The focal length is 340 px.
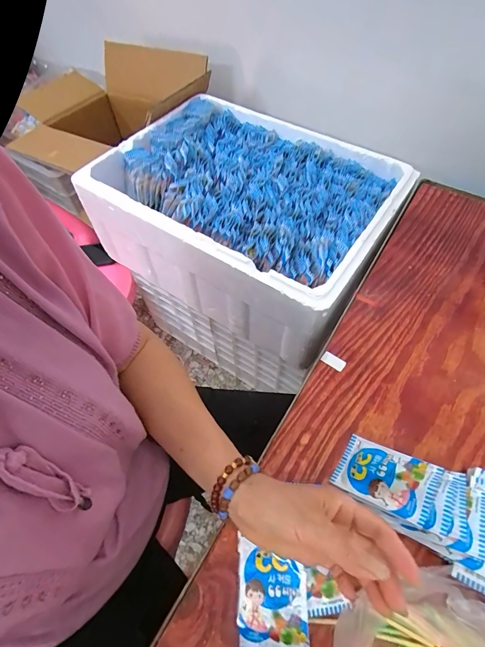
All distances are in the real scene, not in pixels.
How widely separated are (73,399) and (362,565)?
241mm

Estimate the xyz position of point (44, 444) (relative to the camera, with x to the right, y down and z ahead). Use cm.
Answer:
(-13.2, 8.1, 22.9)

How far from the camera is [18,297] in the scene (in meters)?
0.219

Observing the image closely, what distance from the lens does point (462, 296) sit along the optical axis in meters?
0.522

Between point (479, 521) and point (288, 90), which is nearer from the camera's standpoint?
point (479, 521)

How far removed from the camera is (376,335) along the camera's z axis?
502 millimetres

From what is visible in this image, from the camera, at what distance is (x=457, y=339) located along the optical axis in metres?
0.491

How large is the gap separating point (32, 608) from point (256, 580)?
0.202 meters

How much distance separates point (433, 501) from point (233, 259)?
404mm

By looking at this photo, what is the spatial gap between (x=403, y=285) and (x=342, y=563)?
41.3cm

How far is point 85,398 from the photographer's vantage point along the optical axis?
0.820ft

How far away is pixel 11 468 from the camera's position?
0.678 ft

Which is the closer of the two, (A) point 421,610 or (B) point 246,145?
(A) point 421,610

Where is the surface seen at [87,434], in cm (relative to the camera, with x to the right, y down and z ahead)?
(-11.5, 8.3, 25.4)

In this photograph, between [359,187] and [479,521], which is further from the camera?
[359,187]

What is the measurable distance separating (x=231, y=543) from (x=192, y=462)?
11.3 centimetres

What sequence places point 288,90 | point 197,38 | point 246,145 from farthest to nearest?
point 197,38 → point 288,90 → point 246,145

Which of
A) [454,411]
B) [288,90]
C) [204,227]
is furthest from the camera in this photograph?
[288,90]

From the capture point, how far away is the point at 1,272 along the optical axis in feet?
0.686

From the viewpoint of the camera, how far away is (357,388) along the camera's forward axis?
1.509 ft

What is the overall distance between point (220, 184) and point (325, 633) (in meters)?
0.720

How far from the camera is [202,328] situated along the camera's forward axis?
984 millimetres

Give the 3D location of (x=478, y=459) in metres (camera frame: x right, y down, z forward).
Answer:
(0.284, 0.164, 0.411)
